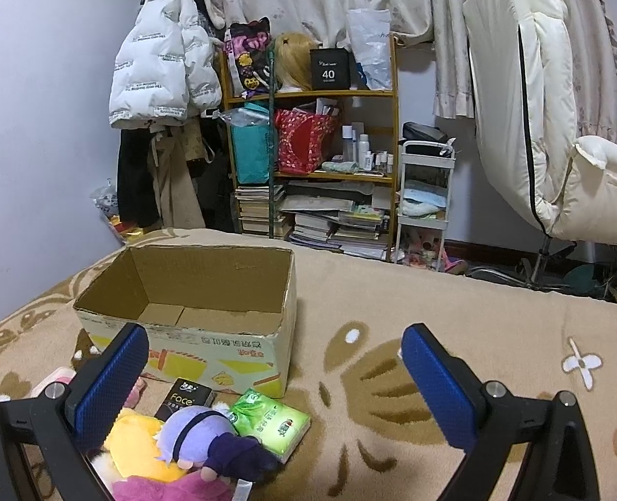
### How far back from the lens is the point at (195, 373)? Reply in plain English.
I'd estimate 292 millimeters.

### Work out whether the point at (411, 34) or the point at (315, 473) is the more distant one. Reply in plain English.
The point at (411, 34) is more distant.

### Tell me the distance from the camera to the point at (383, 246). Reply in plain English.
Estimated at 1225 millimeters.

### how far the point at (411, 34) from the point at (346, 208)
Reply in plain English.
That's roughly 782 millimeters.

